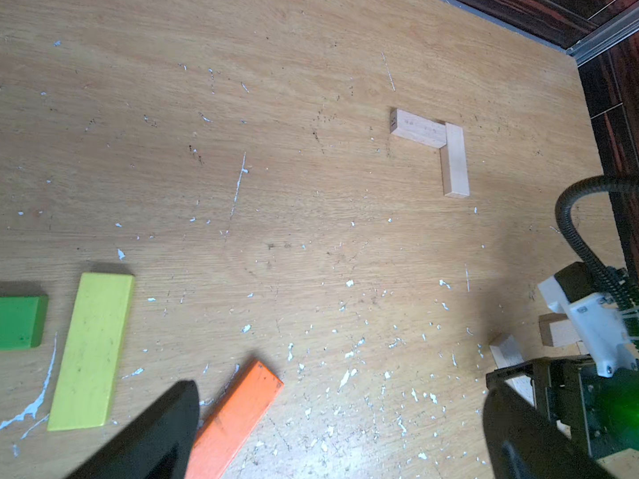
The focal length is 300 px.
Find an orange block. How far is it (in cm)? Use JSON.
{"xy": [245, 403], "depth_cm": 22.5}
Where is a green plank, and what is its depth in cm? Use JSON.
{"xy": [6, 331], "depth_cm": 17.9}
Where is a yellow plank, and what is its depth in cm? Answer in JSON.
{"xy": [103, 296], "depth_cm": 20.2}
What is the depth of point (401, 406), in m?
0.293
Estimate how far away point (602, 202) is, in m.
0.550
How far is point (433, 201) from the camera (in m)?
0.366
